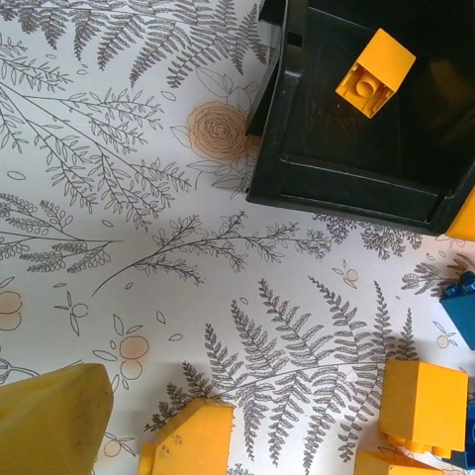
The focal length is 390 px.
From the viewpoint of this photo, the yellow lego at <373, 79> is 24.7 centimetres away.
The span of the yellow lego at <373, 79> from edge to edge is 3.0 centimetres.
